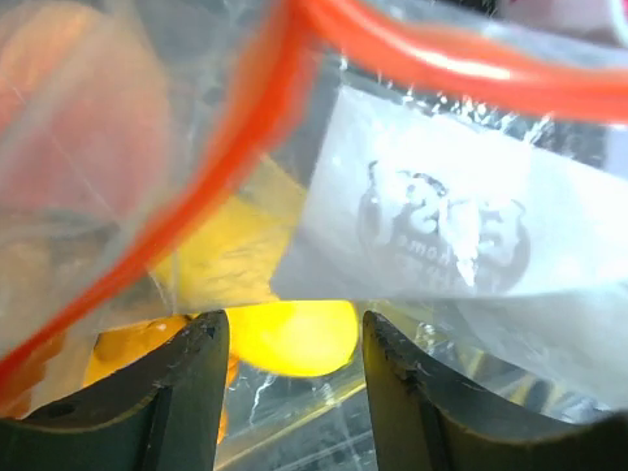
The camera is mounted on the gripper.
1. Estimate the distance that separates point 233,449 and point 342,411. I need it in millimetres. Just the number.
87
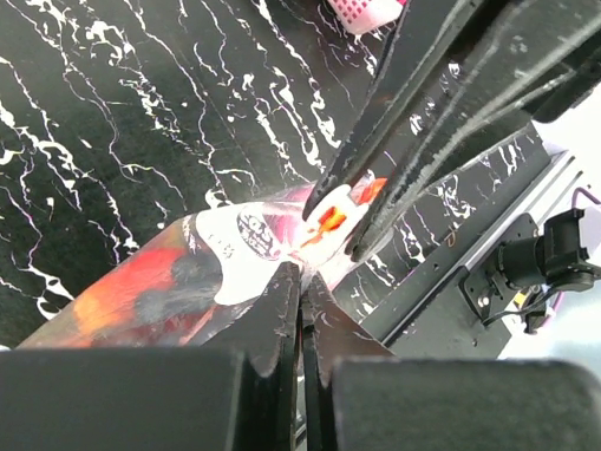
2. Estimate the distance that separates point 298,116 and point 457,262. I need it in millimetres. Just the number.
285
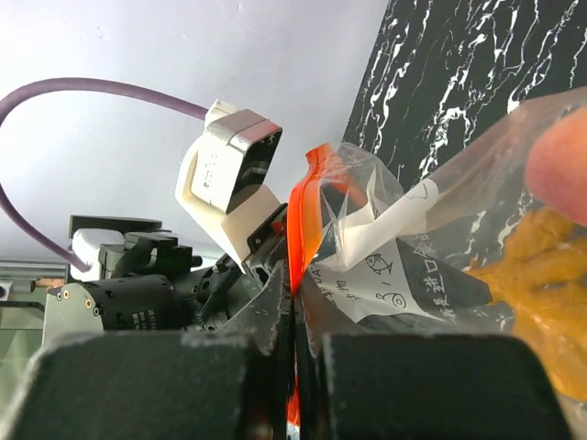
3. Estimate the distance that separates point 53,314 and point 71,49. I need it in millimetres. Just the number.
495
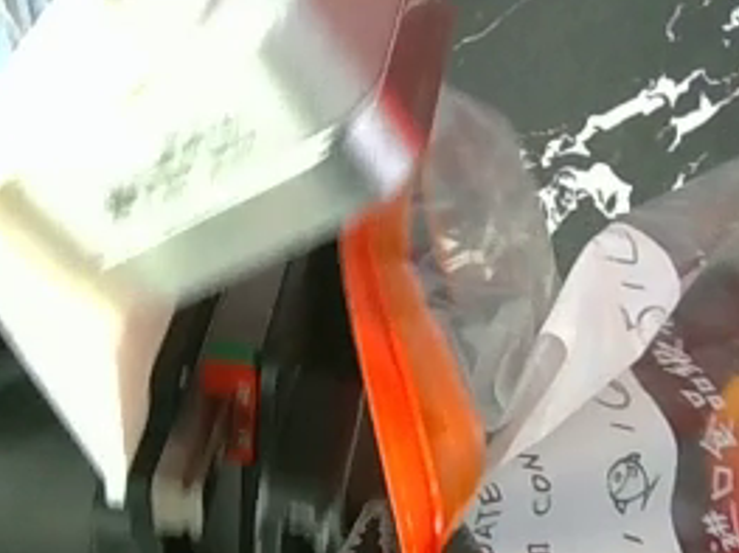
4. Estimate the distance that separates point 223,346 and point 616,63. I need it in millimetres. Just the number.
289
